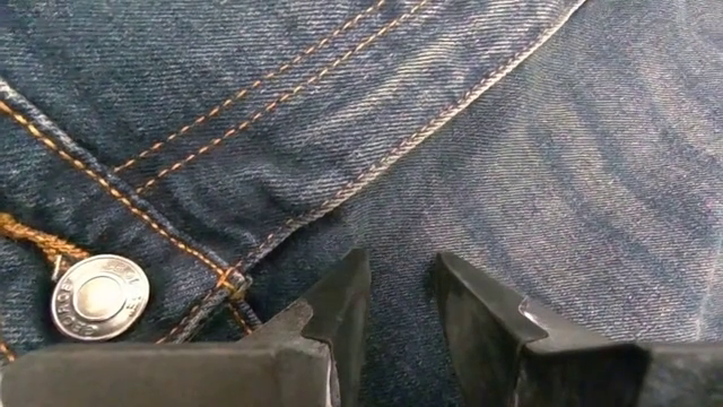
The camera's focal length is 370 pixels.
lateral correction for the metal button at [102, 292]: Left
